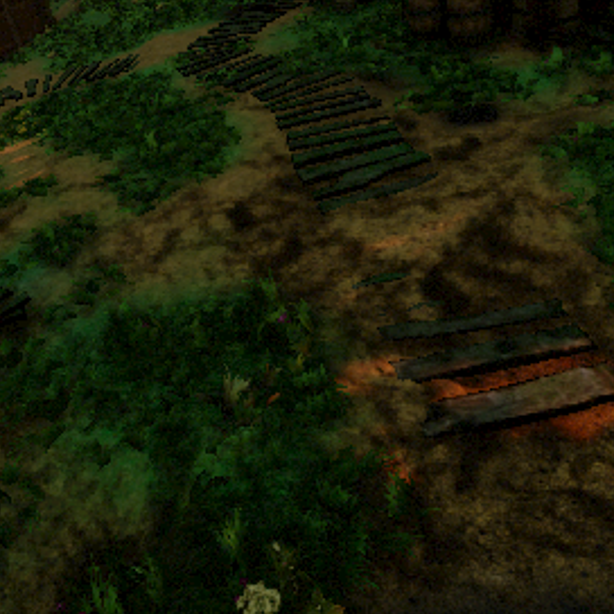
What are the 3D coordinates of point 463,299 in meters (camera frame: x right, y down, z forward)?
(1.30, -0.13, 6.73)

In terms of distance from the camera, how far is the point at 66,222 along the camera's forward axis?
954cm

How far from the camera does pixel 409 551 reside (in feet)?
15.6

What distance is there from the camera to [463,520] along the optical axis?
505 cm

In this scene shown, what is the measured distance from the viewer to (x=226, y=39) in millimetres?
15371

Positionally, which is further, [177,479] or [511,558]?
[177,479]

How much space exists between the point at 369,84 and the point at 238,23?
6.29 metres

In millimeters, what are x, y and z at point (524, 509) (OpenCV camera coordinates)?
(1264, 1165, 5086)

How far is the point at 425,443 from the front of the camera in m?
5.48

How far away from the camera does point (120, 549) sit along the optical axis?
5.15 meters

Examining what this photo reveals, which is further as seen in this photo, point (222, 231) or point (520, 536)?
point (222, 231)

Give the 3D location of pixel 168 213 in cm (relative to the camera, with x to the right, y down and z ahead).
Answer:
(-183, -123, 929)

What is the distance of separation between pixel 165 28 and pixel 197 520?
15473mm

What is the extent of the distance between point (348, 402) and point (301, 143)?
5.35 meters

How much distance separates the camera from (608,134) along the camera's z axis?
8347 mm

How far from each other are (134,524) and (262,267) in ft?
10.6

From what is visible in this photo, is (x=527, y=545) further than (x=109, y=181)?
No

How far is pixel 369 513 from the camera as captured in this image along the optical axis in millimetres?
4935

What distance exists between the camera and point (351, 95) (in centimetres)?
1139

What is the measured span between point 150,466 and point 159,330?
1767mm

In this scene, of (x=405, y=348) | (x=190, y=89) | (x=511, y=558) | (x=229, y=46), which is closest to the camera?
(x=511, y=558)

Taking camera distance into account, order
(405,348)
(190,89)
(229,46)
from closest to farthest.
(405,348), (190,89), (229,46)

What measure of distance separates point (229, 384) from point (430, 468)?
1485mm
